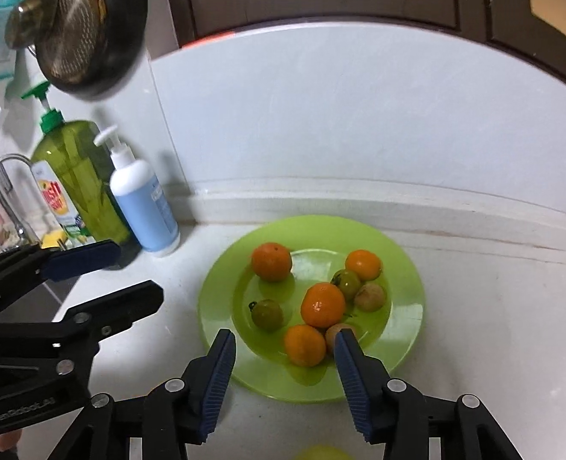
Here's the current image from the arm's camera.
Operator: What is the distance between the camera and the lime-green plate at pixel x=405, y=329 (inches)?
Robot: 7.7 inches.
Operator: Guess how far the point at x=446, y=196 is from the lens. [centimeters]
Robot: 28.1 centimeters.
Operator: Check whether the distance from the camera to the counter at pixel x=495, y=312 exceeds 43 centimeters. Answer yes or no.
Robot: No.
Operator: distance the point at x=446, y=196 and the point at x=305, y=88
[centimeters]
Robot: 20.8 centimeters.
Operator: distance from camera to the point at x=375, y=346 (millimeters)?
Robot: 193 millimeters.
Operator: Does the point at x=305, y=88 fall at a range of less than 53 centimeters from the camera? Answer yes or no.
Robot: Yes.
